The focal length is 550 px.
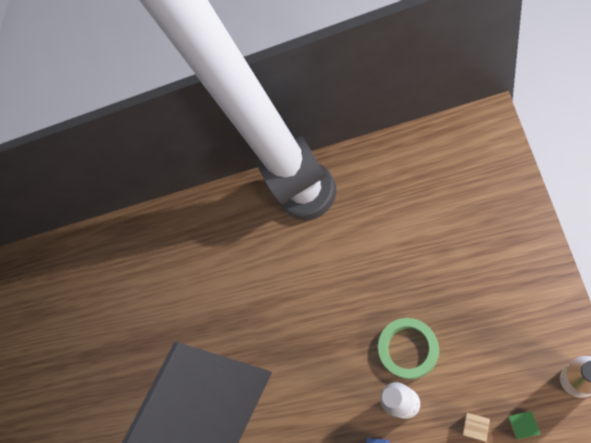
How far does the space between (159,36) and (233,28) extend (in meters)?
0.388

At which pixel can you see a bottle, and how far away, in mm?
(400,401), 827 mm

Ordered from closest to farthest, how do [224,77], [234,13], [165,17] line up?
[165,17] → [224,77] → [234,13]

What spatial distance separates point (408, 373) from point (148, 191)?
0.705 meters

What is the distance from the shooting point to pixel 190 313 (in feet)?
3.839

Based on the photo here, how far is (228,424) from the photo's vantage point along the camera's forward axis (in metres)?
0.891

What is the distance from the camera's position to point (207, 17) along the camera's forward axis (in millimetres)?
713

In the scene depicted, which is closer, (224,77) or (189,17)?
(189,17)

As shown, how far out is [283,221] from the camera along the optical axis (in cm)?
118.1

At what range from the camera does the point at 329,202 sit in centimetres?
113.7

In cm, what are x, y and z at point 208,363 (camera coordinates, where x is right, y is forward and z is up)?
(-12.2, 76.0, -19.7)

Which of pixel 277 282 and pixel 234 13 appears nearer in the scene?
pixel 277 282

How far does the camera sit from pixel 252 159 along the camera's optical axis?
1.212m

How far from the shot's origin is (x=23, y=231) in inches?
53.14

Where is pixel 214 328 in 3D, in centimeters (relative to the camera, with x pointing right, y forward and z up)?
(-16.9, 114.1, -22.3)

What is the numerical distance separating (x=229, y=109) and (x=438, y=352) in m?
0.554

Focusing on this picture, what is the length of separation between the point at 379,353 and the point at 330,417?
0.494 feet

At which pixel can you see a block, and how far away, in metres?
(524, 425), 0.882 metres

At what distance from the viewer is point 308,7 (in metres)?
2.381
